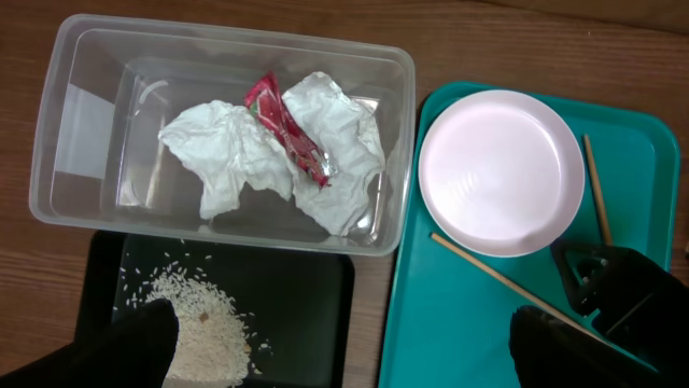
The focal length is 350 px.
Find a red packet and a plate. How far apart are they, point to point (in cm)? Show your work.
Red packet: pixel (264, 102), depth ≈ 36.3 cm
Plate: pixel (501, 162), depth ≈ 40.9 cm
Difference across the image ≈ 27.3 cm
Depth difference = 40.9 - 36.3 = 4.6 cm
Straight-line distance = √(difference across the image² + depth difference²) = √(27.3² + 4.6²) = 27.7 cm
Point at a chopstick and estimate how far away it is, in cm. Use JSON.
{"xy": [604, 222], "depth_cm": 40.4}
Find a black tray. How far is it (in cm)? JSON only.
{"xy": [291, 286], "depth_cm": 39.2}
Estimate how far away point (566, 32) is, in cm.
42.7
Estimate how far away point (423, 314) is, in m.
0.394
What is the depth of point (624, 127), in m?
0.416
